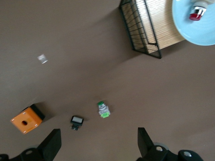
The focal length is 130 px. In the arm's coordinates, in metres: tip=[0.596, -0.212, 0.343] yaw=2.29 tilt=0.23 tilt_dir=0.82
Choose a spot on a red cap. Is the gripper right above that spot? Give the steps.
Red cap: at (195, 15)
Spot straight below the gripper: (103, 69)
Offset right in the picture ≈ 0.211 m
Offset up in the picture ≈ 0.156 m
Picture right, in the arm's axes = (cos(yaw), sin(yaw)) = (cos(2.29), sin(2.29)) = (-0.659, 0.752)
Picture up, in the arm's axes = (-sin(yaw), cos(yaw)) = (-0.752, -0.659)
Move = offset right × picture right + offset up × picture up = 0.211 × (-0.659, 0.752) + 0.156 × (-0.752, -0.659) = (-0.256, 0.056) m
Goal = tip + move = (0.596, -0.212) + (-0.256, 0.056) = (0.340, -0.156) m
Length of the move = √((-0.256)² + 0.056²) = 0.262 m
Lined up (within 0.02 m)? 0.262 ≥ 0.02, so no
